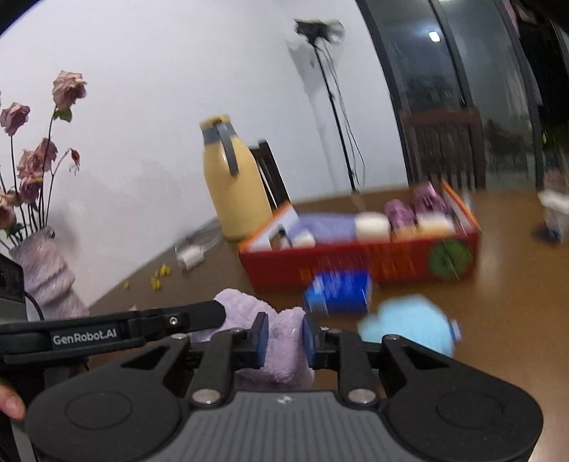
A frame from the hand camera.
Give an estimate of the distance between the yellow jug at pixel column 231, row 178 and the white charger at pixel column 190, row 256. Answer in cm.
20.6 cm
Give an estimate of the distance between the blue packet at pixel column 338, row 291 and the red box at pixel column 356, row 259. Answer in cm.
4.8 cm
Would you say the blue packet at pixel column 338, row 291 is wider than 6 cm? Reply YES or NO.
YES
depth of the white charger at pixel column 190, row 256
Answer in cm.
57.9 cm
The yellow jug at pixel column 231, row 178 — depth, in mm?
593 mm
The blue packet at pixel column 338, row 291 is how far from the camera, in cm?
30.1 cm
